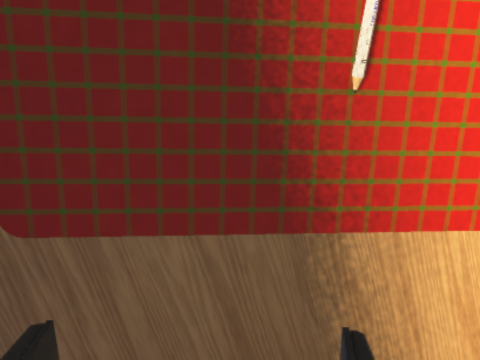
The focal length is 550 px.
Q: What side-to-side motion aligns the claw with the spot at pixel (424, 183)?
A: right by 125 mm
Q: Please report the distance between the fingertips and the spot at pixel (55, 243).
A: 320 mm
Q: How far to go forward till I'm level with the spot at pixel (424, 183)?
A: 302 mm
